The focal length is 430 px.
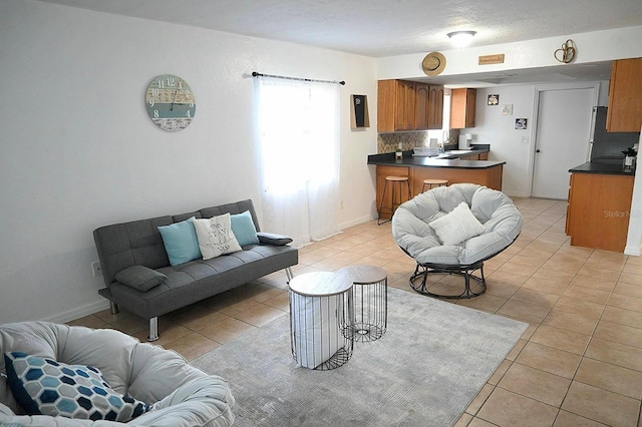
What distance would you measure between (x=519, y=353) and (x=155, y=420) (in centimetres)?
242

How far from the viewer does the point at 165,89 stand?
13.0 ft

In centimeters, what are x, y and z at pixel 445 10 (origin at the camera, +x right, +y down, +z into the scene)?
(105, -171, 359)

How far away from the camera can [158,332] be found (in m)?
3.35

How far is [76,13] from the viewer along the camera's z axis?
333cm

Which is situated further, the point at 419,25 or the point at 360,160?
the point at 360,160

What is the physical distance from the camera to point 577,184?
519 cm

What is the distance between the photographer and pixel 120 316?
3.64 metres

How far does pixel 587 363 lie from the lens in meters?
2.79

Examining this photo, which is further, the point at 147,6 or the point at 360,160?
the point at 360,160

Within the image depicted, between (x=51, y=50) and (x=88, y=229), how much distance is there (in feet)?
4.64

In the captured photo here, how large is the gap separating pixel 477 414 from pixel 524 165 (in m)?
7.13

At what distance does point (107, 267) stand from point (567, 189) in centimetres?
790

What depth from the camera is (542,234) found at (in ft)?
19.3

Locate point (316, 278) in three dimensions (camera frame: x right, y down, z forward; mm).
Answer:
(-31, 445, 2938)

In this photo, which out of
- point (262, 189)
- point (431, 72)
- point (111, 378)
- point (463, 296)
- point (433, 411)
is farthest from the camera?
point (431, 72)

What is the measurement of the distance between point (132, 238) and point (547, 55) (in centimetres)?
497

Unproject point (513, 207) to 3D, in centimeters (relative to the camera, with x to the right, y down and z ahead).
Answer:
(180, -5, 401)

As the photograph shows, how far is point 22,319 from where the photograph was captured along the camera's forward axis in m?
3.30

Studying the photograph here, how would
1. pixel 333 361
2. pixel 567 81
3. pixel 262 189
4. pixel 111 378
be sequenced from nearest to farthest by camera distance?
pixel 111 378 → pixel 333 361 → pixel 262 189 → pixel 567 81

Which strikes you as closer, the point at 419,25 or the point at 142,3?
the point at 142,3

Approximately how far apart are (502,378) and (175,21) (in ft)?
12.8

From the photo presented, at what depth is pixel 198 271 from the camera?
138 inches
